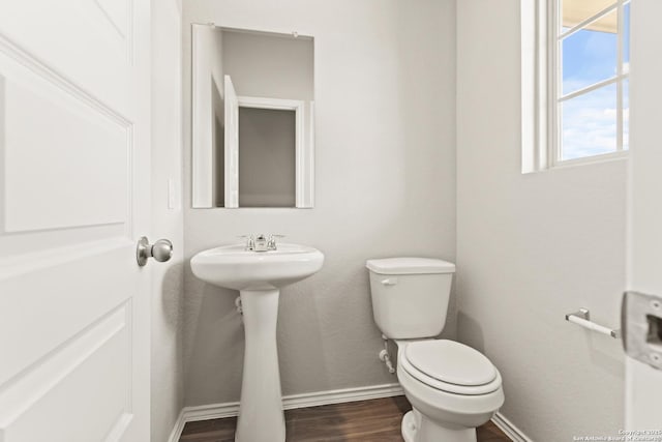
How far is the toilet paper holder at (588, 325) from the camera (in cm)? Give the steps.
Endpoints: (567, 313), (619, 337)
Real span ≈ 19.9 cm
Span in the image = sqrt((619 - 567)^2 + (337 - 313)^2) = 57 px
Focal length ≈ 330 px
Distance = focal length * real span / span in the image = 330 * 19.9 / 57 = 115.2 cm
